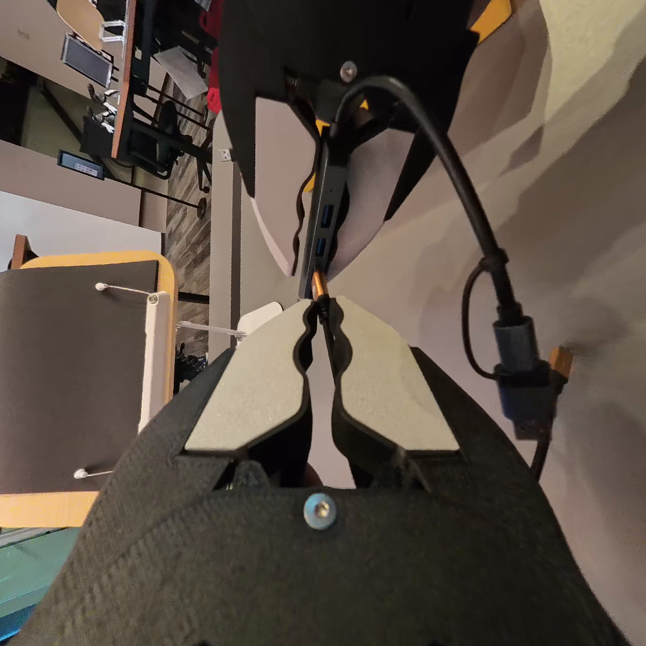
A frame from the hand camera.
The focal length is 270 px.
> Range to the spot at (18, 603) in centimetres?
325.6 centimeters
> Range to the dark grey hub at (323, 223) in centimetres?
13.5 centimeters
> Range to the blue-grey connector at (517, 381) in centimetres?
9.6 centimeters
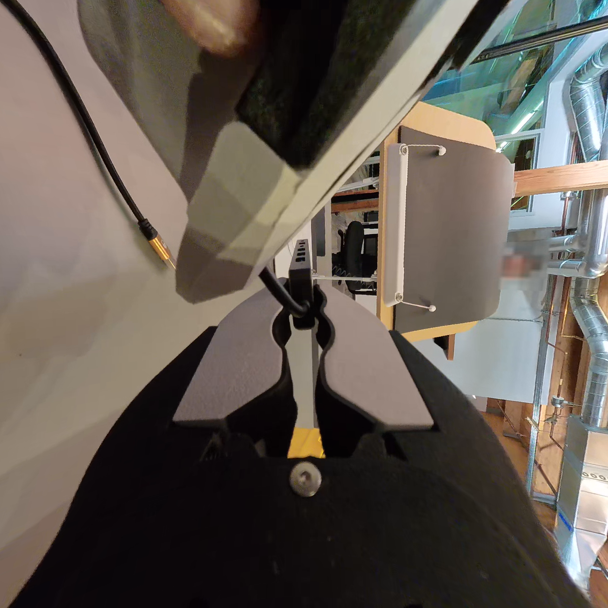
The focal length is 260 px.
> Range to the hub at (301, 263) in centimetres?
11.9 centimeters
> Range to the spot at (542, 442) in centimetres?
406.0 centimeters
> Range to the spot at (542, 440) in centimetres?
405.1 centimeters
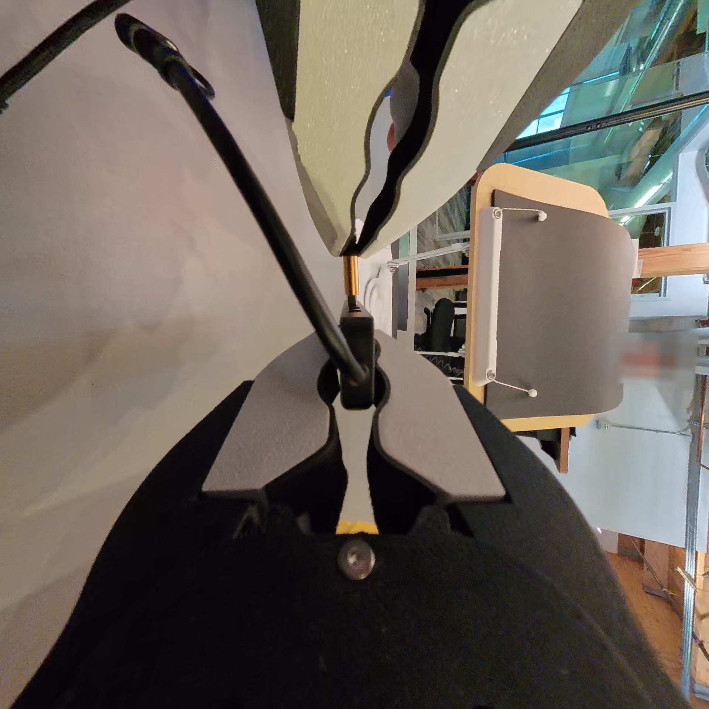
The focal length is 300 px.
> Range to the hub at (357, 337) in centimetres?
8.5 centimeters
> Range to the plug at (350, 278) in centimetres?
13.5 centimeters
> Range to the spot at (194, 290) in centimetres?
20.1 centimeters
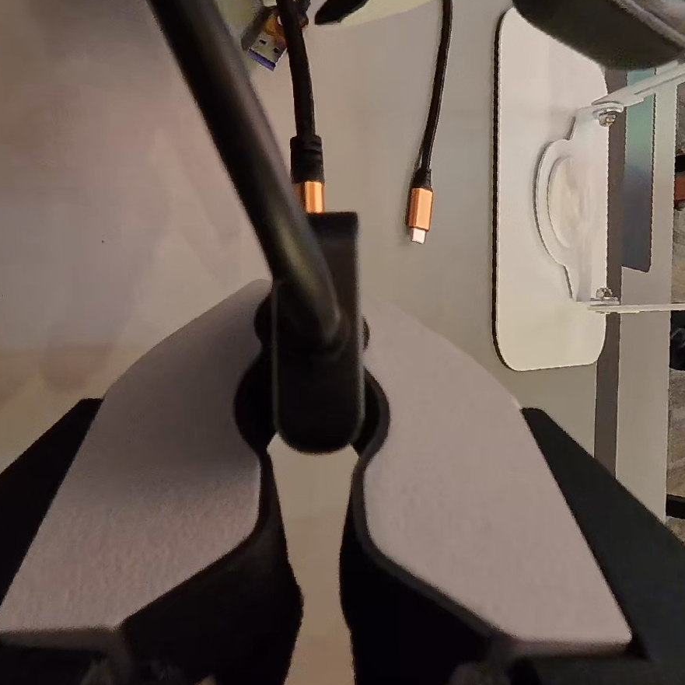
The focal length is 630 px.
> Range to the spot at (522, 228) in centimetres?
40.5 centimeters
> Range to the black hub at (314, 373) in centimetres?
7.5 centimeters
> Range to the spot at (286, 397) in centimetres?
7.6 centimeters
